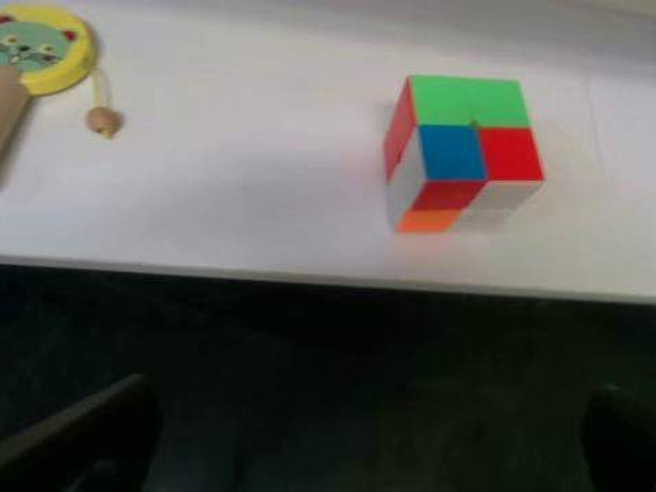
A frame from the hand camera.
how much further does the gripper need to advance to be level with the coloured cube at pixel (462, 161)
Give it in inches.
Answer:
3.6 in
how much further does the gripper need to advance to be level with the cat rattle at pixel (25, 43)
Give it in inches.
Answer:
5.6 in
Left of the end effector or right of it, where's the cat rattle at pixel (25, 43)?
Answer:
left
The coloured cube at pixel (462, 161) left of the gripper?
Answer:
no
